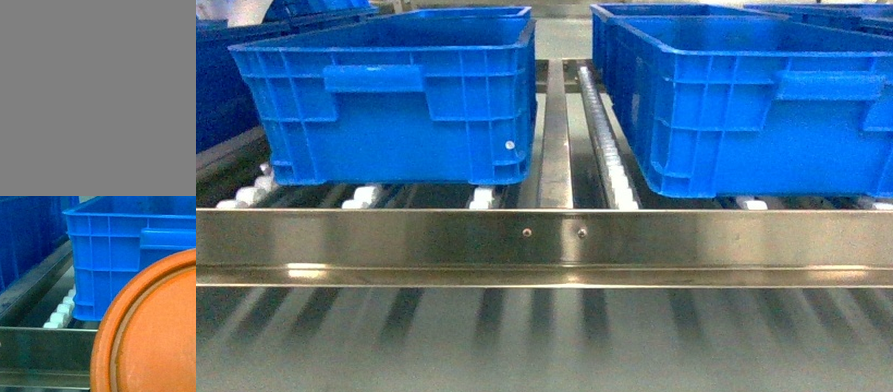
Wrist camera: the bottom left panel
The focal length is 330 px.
The camera is separated from the surface at (26,298) by 0.592 meters.
Of the surface at (15,275) and the bin at (171,229), nearest the camera position is the bin at (171,229).
Of the surface at (55,204) and the surface at (178,197), the camera is farther from the surface at (55,204).
Going straight from the surface at (102,328) to the bin at (171,229) covers 0.377 meters.
The z-distance from the camera to the surface at (13,268) is 0.675 meters.
As the crow flies, the surface at (13,268) to the surface at (15,275) is 0.015 meters.
Of the surface at (175,247) and the surface at (102,328), the more distant from the viewpoint is the surface at (175,247).
